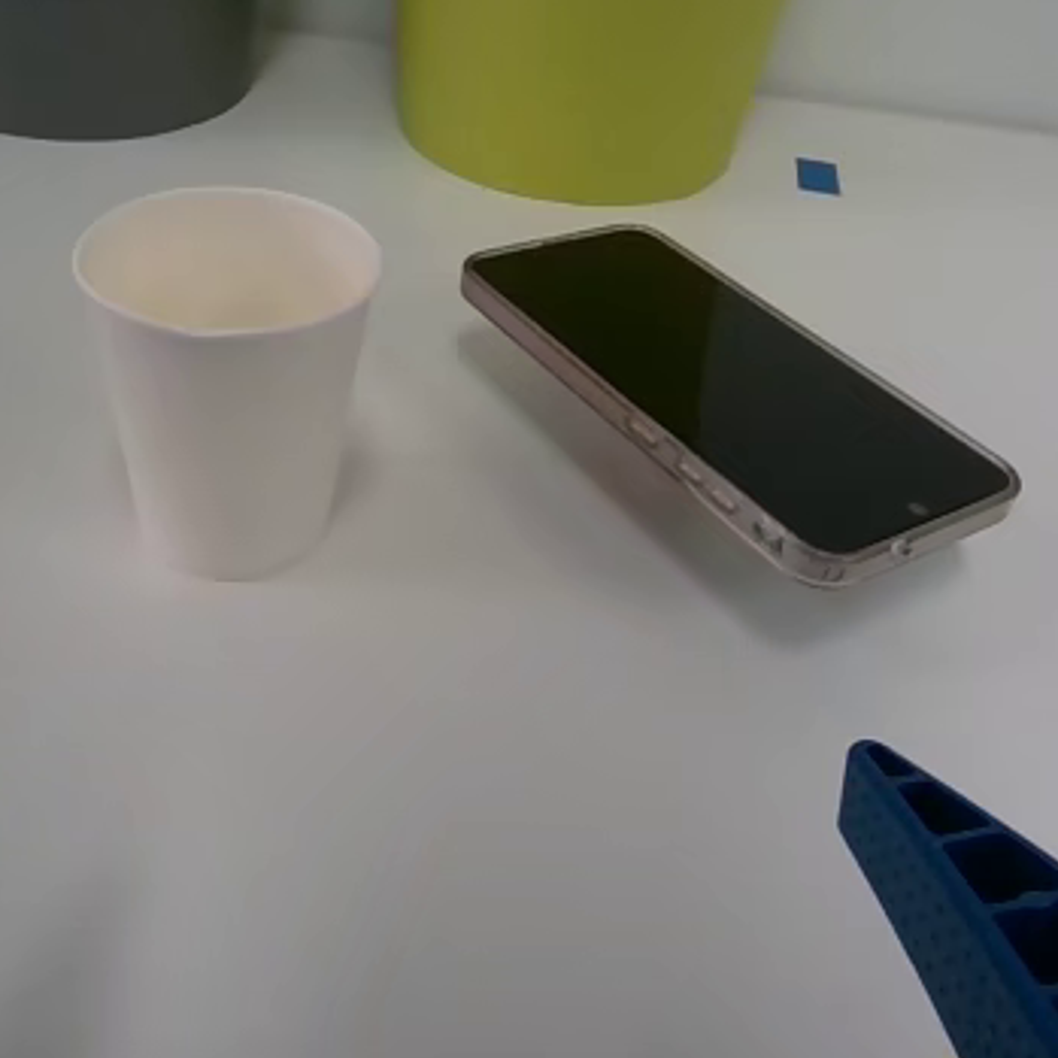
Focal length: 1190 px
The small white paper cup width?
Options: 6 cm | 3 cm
6 cm

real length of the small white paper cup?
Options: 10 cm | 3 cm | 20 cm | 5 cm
10 cm

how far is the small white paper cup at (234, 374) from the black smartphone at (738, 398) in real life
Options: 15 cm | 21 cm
15 cm

